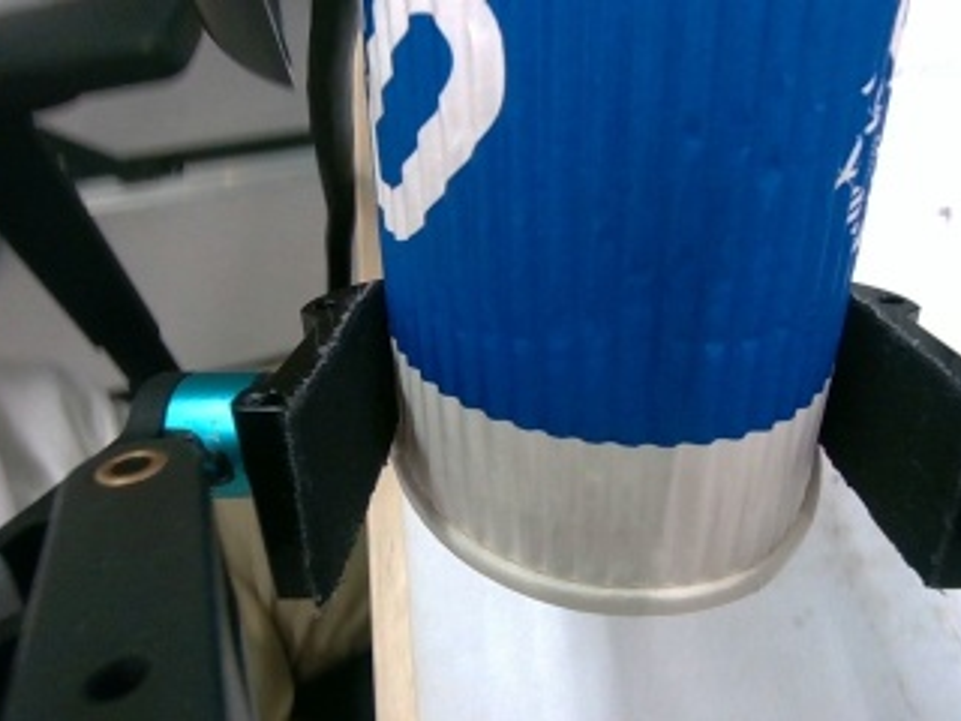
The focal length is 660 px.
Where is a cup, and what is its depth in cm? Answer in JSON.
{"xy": [626, 142], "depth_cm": 6.6}
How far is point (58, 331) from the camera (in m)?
1.215
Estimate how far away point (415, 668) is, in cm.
20.4
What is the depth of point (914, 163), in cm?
32.4
